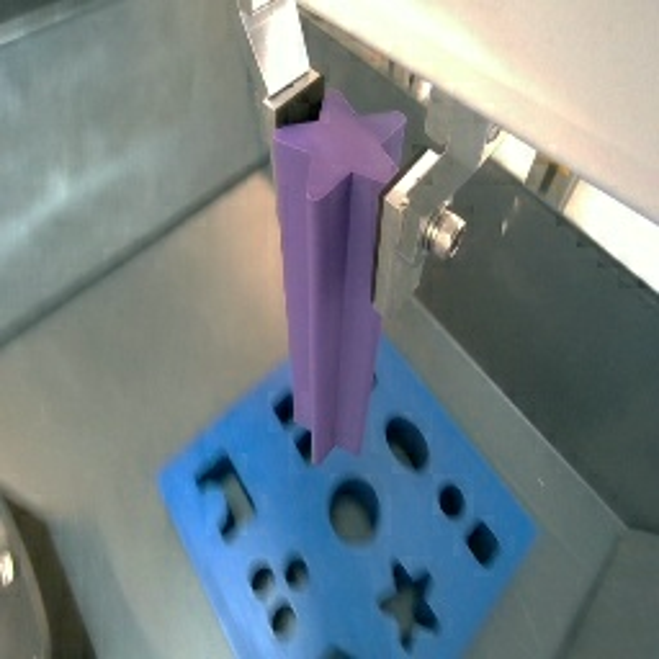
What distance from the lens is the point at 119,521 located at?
362 millimetres

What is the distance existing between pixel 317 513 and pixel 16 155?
44.3 centimetres

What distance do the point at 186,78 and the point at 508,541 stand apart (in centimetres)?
53.5

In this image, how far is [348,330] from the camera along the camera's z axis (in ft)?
0.527

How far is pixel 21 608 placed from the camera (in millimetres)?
276

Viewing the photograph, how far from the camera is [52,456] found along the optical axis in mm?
385

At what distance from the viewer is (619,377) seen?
332 millimetres

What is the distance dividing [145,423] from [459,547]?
30.6 centimetres

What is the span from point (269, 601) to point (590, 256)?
31.9 cm

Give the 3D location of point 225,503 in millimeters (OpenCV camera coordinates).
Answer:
(-78, 106, 324)

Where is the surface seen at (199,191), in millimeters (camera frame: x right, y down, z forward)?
(-165, -139, 538)

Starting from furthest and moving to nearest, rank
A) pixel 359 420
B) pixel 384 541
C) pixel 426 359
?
pixel 426 359, pixel 384 541, pixel 359 420

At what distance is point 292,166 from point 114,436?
1.152 feet

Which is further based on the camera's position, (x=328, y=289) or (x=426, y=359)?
(x=426, y=359)

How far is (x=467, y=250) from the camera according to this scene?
402 mm

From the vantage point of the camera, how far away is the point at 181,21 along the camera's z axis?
0.488 metres

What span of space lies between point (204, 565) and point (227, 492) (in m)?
0.063

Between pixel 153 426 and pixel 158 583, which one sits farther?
pixel 153 426

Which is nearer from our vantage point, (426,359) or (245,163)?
(426,359)

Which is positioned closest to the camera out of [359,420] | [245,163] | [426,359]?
[359,420]

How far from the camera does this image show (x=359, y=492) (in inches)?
14.00

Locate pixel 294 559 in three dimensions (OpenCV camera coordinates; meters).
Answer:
(-0.021, 0.135, 0.312)

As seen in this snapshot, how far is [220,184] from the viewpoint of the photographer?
550mm
